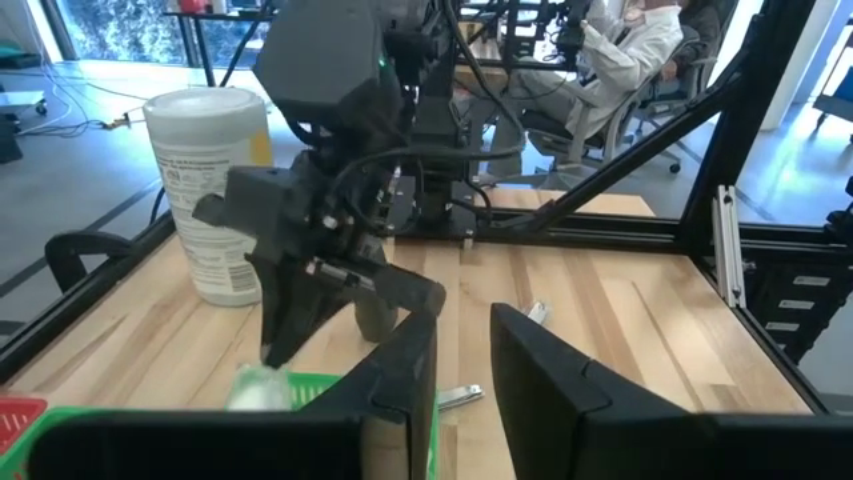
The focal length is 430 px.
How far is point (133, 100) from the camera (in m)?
3.917
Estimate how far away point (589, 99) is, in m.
1.936
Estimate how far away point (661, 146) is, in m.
0.525
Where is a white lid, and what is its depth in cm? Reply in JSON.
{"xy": [193, 102], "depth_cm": 39.9}
